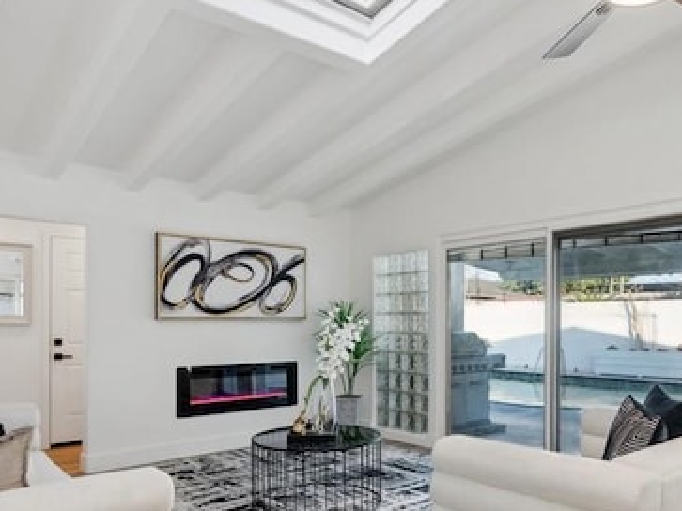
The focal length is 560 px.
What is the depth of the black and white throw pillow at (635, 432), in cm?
228.5
